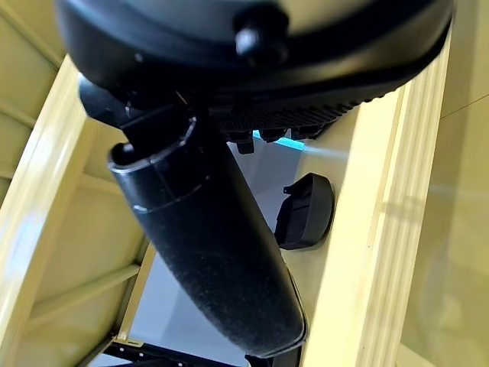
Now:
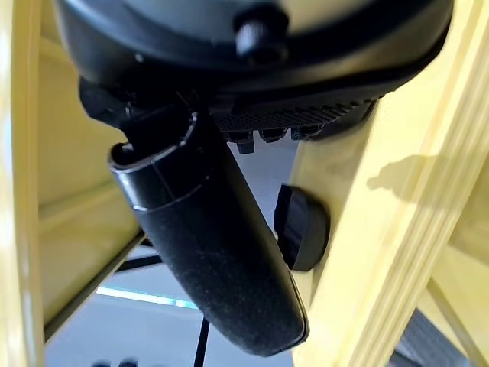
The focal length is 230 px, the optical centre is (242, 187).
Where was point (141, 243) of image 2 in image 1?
[106, 350]
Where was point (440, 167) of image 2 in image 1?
[376, 294]
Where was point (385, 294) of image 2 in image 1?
out of view
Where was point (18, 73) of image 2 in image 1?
[53, 202]
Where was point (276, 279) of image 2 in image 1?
on the gripper
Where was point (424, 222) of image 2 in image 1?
[373, 345]
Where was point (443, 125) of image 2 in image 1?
[372, 261]
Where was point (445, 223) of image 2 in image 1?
[392, 347]
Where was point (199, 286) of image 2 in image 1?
on the gripper
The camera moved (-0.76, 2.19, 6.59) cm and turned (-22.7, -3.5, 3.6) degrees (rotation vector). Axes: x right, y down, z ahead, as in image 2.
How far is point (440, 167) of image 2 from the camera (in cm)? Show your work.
Match in image 1: (376, 294)
Lens distortion: small
With the camera's turn undone = (376, 294) rotated by (22.7, 3.5, -3.6) degrees = (386, 190)
Parallax in x = 386 - 440 = -54 px
Pixels from centre = 386 - 242 = 144 px
Depth = (focal length · move right - pixels from centre · move ahead) / parallax = (230 · (-0.76) - 144 · 6.59) / (-54) = (-174.8 - 948.96) / (-54) = -1123.76 / (-54) = 20.8 cm
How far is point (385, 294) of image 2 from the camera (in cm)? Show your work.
Match in image 1: out of view, so can't triangulate
Estimated depth ≈ 24.3 cm
